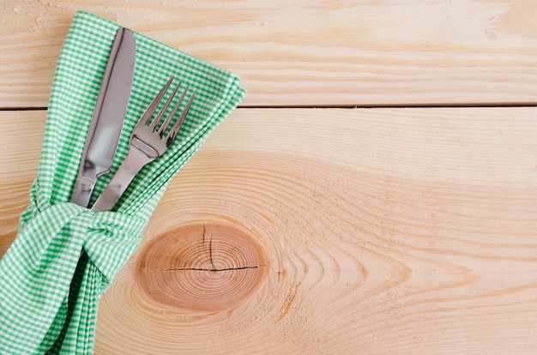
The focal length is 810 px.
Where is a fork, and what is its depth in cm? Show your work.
Location: (145, 145)
Endpoints: (100, 210), (186, 88)
Span in pixels = sqrt((186 - 100)^2 + (210 - 88)^2) = 149 px
Actual span: about 11.8 cm
Depth = focal length * actual span / span in pixels = 810 * 11.8 / 149 = 64.1 cm
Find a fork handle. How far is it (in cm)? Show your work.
Location: (122, 179)
Endpoints: (98, 210), (142, 151)
Span in pixels = sqrt((142 - 98)^2 + (210 - 151)^2) = 74 px
Actual span: about 5.8 cm
Depth = focal length * actual span / span in pixels = 810 * 5.8 / 74 = 63.5 cm
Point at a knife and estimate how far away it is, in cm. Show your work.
Location: (106, 117)
Endpoints: (82, 204), (130, 31)
Span in pixels = sqrt((130 - 82)^2 + (204 - 31)^2) = 180 px
Actual span: about 14.3 cm
Depth = focal length * actual span / span in pixels = 810 * 14.3 / 180 = 64.3 cm
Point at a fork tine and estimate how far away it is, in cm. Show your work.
Location: (180, 120)
Endpoints: (167, 143), (195, 91)
Span in pixels = sqrt((195 - 167)^2 + (143 - 91)^2) = 59 px
Actual span: about 4.7 cm
Depth = focal length * actual span / span in pixels = 810 * 4.7 / 59 = 64.5 cm
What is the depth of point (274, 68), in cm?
69.3
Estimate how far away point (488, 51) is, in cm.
69.9
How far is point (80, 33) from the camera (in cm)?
65.4
